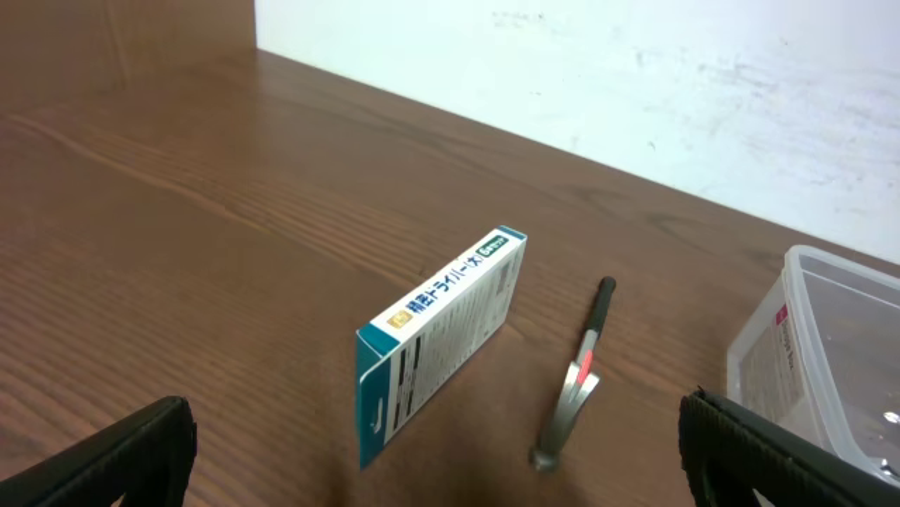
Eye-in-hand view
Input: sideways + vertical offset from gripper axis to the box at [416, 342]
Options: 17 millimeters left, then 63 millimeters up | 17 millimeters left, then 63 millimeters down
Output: 17 millimeters left, then 63 millimeters down
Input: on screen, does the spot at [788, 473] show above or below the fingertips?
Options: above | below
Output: below
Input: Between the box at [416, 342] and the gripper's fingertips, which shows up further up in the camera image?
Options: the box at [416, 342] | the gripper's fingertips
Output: the box at [416, 342]
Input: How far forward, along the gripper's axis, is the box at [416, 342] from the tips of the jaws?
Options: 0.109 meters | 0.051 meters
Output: 0.109 meters
